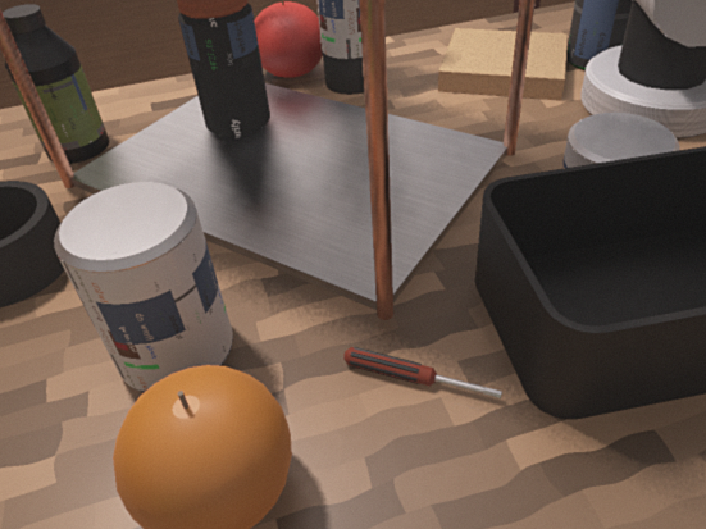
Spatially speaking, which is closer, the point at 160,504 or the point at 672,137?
the point at 160,504

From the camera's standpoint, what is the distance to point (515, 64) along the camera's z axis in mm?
482

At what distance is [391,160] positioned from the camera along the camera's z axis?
0.529 metres

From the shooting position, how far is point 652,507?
30.3cm

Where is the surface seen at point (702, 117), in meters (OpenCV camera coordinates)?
(0.306, -0.129, 0.525)

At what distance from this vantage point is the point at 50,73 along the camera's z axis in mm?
518

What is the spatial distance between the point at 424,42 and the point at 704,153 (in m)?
0.409

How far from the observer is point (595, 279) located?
415 mm

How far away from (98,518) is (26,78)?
0.341m

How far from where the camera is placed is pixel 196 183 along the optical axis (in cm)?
52.2

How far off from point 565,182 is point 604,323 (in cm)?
9.4

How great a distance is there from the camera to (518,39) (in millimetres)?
468

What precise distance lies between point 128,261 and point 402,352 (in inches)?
6.87

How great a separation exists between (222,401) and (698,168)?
345mm

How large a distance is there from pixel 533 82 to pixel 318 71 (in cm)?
24.0

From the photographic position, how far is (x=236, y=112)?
549 mm

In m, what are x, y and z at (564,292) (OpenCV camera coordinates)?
(0.143, 0.019, 0.409)

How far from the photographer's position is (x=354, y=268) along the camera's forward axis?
43.1cm

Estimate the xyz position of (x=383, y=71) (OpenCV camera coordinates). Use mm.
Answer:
(15, -92, 287)
